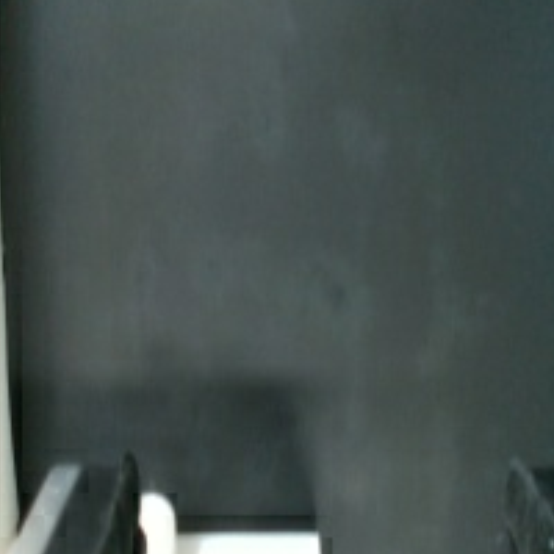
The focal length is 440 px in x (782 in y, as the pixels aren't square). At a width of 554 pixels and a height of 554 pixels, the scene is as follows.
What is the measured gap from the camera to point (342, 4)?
0.14m

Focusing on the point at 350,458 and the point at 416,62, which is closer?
the point at 416,62

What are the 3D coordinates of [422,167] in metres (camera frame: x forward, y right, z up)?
(0.144, 0.048, 0.021)

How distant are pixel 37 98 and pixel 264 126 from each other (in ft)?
0.24

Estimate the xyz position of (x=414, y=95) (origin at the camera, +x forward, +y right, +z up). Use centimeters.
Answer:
(14.1, 4.5, 3.3)

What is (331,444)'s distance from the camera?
0.16m

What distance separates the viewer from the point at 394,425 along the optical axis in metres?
0.16

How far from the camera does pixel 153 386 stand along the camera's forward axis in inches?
6.22

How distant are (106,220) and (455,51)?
119 mm

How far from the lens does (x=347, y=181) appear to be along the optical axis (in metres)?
0.14

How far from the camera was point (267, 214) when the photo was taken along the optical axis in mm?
148

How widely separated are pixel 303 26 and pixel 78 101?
2.90 inches

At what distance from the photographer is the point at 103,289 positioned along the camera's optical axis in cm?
15.3

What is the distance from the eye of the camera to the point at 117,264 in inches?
5.98

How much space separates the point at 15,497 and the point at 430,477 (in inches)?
5.98

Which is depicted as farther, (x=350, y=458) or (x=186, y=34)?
(x=350, y=458)

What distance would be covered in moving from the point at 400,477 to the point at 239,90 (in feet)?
0.32

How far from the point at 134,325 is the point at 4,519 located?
60 mm

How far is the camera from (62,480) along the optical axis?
80 mm

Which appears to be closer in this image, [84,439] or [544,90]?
[544,90]

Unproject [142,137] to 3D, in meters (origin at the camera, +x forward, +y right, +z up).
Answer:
(0.145, -0.044, 0.026)
